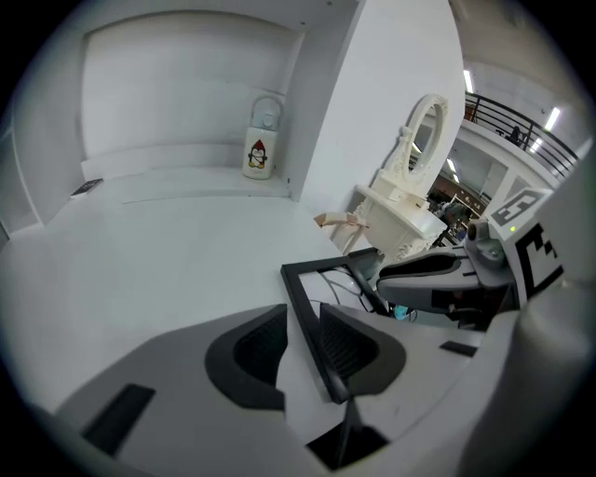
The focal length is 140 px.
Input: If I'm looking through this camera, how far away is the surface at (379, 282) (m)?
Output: 0.138 m
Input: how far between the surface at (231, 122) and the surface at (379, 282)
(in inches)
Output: 21.2 in
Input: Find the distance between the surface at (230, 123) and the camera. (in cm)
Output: 33.5 cm
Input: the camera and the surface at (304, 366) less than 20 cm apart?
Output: yes
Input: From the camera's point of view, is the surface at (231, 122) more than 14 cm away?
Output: yes
